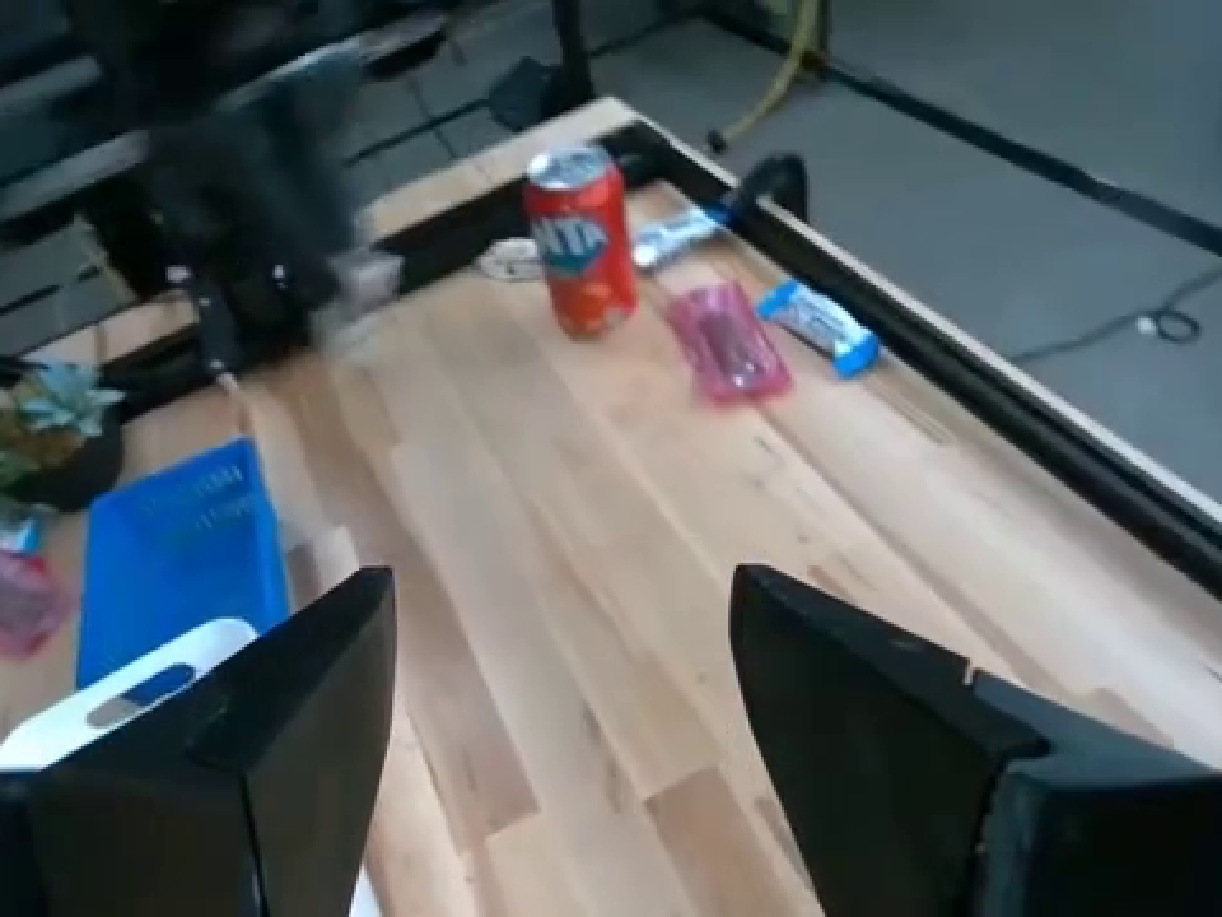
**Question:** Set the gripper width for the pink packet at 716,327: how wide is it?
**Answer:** approximately 5.4 cm

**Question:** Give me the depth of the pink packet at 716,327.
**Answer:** approximately 57.2 cm

